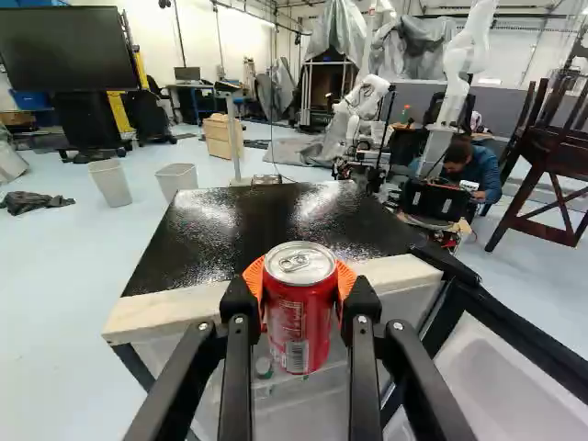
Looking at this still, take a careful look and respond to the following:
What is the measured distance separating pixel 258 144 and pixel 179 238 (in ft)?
15.02

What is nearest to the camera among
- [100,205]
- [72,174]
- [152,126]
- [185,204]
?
[185,204]

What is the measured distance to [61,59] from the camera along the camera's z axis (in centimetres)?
245.5

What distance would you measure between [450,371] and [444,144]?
1.50m

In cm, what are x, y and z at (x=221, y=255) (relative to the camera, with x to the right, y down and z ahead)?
(-12.6, 4.0, 34.3)

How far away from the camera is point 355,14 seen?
4.16 m

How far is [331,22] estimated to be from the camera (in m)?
4.12

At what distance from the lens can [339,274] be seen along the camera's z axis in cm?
17.2

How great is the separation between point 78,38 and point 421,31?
4199mm

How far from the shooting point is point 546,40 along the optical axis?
15.906 ft

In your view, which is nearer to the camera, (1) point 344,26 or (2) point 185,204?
(2) point 185,204

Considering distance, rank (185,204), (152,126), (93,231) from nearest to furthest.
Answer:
1. (185,204)
2. (93,231)
3. (152,126)

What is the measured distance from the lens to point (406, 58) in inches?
128.15

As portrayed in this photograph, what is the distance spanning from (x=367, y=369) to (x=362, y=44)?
5.59 metres

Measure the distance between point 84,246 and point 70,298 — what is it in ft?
1.79

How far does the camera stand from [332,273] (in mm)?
160

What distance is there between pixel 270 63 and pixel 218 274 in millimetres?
9526

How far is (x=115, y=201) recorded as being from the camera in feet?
6.67

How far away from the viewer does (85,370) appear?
2.910 feet

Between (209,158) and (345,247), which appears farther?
(209,158)

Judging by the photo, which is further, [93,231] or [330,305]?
[93,231]

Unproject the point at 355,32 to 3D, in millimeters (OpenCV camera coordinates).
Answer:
(990, -3770, 4144)

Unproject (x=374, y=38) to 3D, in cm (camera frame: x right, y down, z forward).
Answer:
(93.7, -252.7, 285.8)
